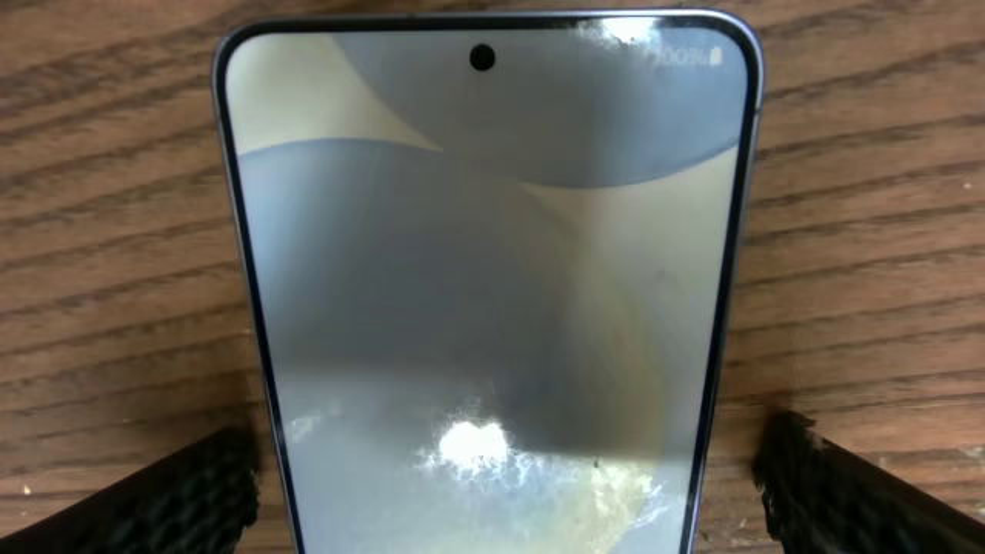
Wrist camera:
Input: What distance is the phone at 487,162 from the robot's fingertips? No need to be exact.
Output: Approximately 6 cm.
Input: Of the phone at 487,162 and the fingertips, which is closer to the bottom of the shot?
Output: The fingertips.
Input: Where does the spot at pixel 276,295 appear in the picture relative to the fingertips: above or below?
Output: Above.
